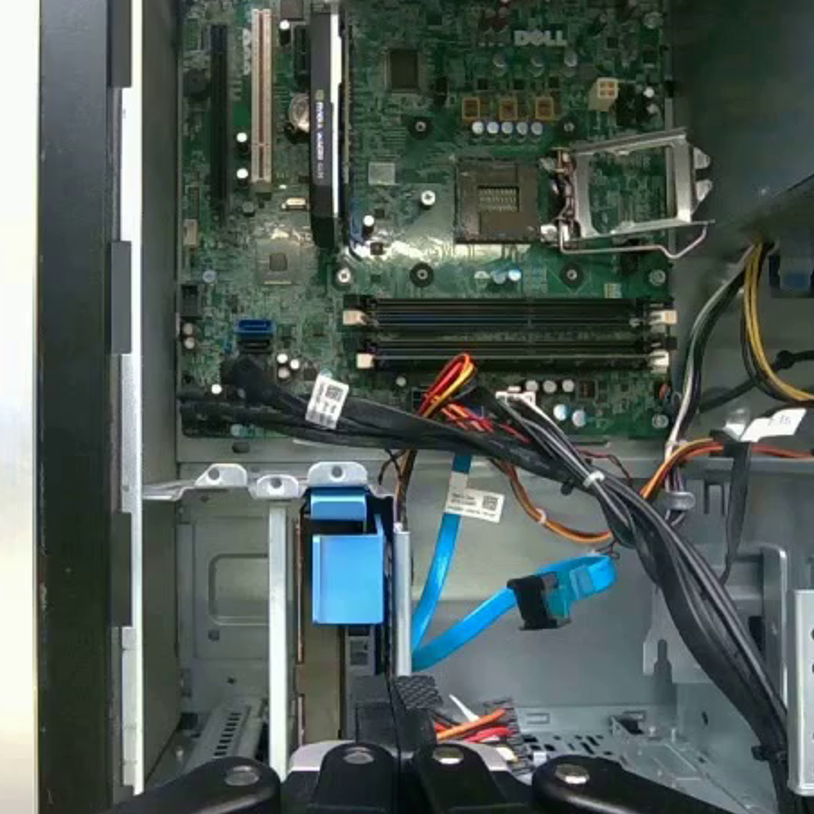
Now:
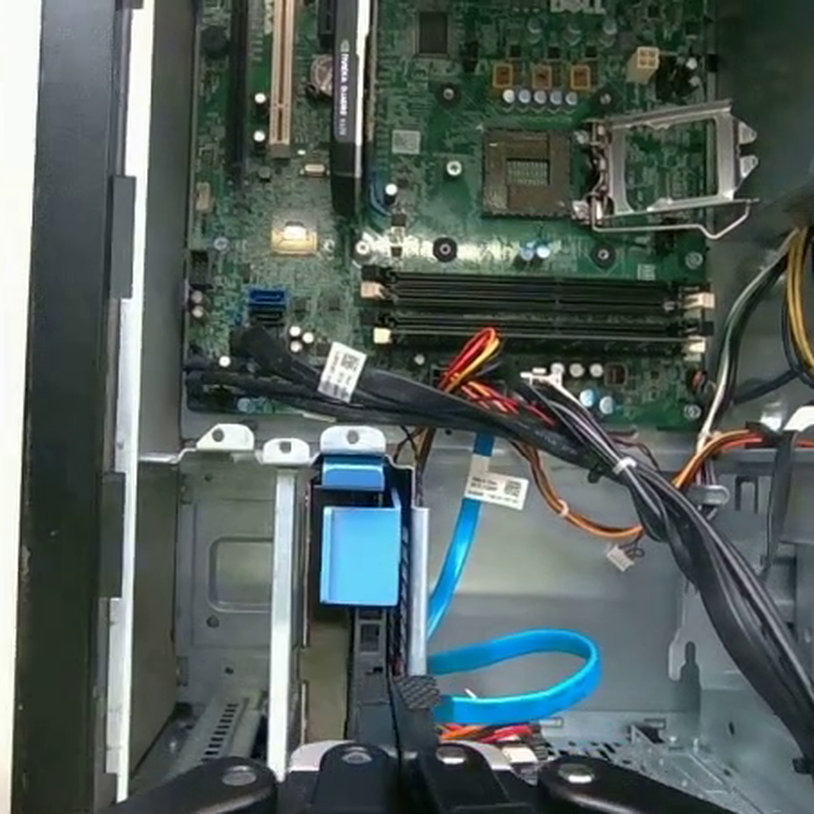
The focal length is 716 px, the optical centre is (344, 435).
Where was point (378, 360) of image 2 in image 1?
[362, 382]
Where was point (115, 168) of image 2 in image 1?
[112, 234]
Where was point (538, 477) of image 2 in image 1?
[515, 487]
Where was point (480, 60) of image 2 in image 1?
[450, 93]
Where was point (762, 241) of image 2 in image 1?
[722, 256]
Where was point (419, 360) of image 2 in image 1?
[400, 382]
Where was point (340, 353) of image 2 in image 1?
[324, 384]
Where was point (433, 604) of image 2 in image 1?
[419, 615]
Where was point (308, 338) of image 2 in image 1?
[294, 364]
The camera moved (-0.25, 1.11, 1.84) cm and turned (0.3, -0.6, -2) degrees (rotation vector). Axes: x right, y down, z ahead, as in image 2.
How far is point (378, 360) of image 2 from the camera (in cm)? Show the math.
Same point in image 1: (362, 382)
Lens distortion: small
Without the rotation = (362, 382) rotated by (-0.3, 0.6, 2) degrees = (371, 387)
Disparity in y = 387 − 360 = 27 px
Pixels from centre = 387 − 435 = -48 px
Depth = (focal length × move down − pixels from centre × move ahead) ÷ disparity = (716 × 1.11 − (-48) × 1.84) ÷ 27 = (794.76 − (-88.32)) ÷ 27 = 883.08 ÷ 27 = 32.7 cm
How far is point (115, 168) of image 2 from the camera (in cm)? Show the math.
Same point in image 1: (112, 234)
Lens distortion: small
Without the rotation = (112, 234) rotated by (-0.3, 0.6, 2) degrees = (128, 231)
Disparity in y = 231 − 168 = 63 px
Pixels from centre = 231 − 435 = -204 px
Depth = (focal length × move down − pixels from centre × move ahead) ÷ disparity = (716 × 1.11 − (-204) × 1.84) ÷ 63 = (794.76 − (-375.36)) ÷ 63 = 1170.12 ÷ 63 = 18.6 cm
